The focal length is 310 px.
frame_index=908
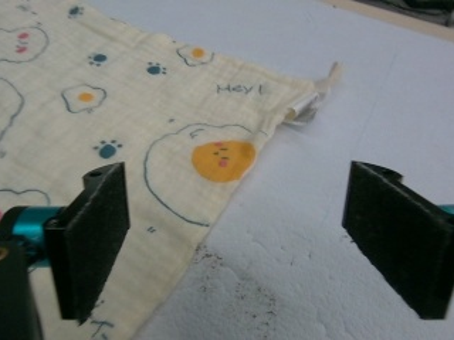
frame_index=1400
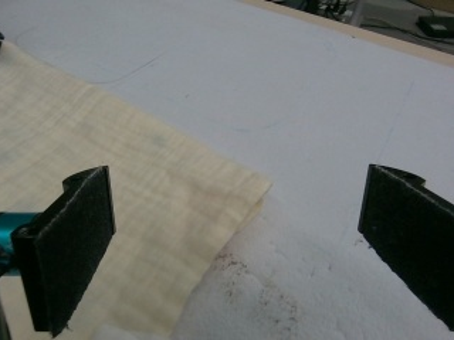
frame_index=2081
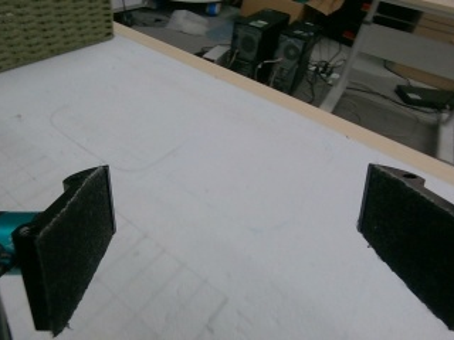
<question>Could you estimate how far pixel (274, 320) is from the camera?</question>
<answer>~20.8 cm</answer>
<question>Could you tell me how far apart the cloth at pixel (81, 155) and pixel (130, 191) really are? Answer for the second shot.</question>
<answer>~4.8 cm</answer>
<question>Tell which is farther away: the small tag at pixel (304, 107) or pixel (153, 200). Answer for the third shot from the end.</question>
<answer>the small tag at pixel (304, 107)</answer>
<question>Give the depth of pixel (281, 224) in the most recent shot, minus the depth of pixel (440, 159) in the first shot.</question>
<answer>7.0 cm</answer>
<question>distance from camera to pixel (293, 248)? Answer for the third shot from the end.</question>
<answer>~15.4 cm</answer>
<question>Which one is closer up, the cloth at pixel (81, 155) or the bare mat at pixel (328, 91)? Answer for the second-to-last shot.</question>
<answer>the cloth</answer>
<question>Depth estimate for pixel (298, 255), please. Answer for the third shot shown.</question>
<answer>~24.9 cm</answer>
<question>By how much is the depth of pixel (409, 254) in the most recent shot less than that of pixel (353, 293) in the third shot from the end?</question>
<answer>6.1 cm</answer>
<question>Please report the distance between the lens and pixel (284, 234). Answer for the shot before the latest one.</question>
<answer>~17.3 cm</answer>
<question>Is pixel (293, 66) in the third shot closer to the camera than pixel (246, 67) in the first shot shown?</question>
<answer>no</answer>
